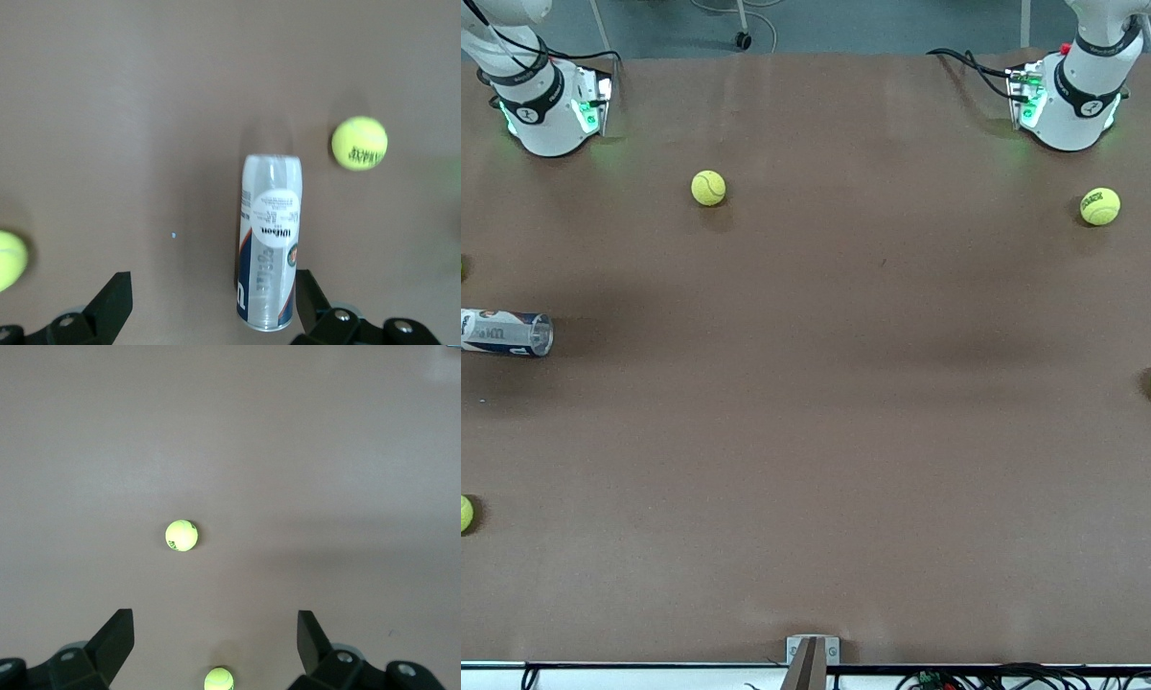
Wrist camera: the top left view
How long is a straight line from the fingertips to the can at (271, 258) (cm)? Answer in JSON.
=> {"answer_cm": 18.0}
